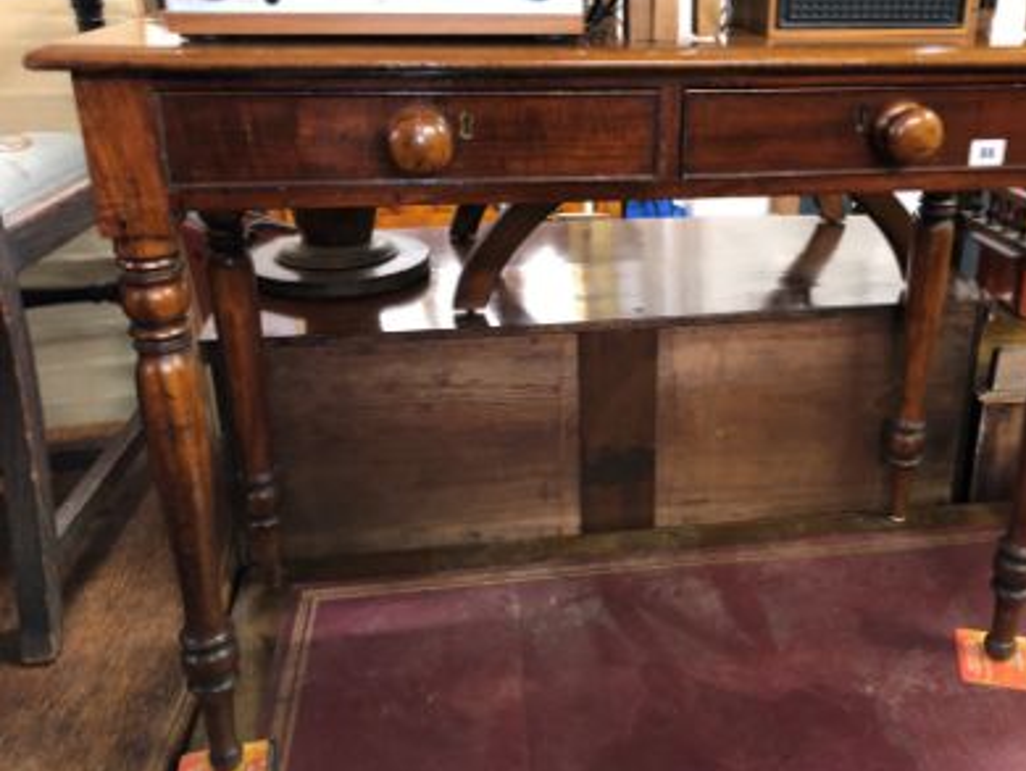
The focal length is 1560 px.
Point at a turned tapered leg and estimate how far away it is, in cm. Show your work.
Pixel: (185, 474)
Edge pixels: (148, 238), (227, 769)
Apparent size = sqrt((227 - 148)**2 + (769 - 238)**2) = 537 px
True size ~ 51.1 cm
Depth = focal length * true size / apparent size = 1560 * 51.1 / 537 = 148.4 cm
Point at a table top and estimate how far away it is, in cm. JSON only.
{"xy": [564, 51], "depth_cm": 142.9}
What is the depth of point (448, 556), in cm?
205.2
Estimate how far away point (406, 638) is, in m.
1.90
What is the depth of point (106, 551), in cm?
207.7
